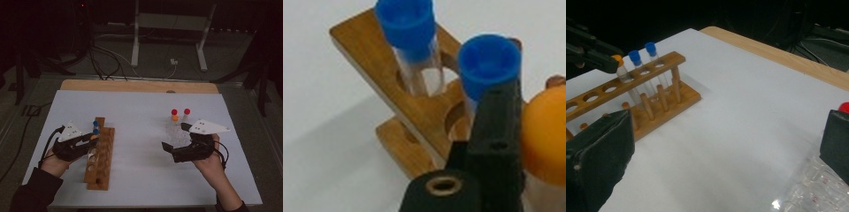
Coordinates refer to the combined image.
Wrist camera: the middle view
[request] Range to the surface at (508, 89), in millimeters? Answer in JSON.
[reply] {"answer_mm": 95}
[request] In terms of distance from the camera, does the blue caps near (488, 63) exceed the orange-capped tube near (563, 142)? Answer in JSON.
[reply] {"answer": true}
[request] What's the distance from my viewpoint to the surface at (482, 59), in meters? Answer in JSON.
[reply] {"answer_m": 0.105}
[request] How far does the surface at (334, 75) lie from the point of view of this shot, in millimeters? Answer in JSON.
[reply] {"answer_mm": 290}
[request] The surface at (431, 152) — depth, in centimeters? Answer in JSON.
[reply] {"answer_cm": 14.6}
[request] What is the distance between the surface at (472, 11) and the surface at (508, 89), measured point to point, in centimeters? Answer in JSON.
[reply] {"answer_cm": 22.1}
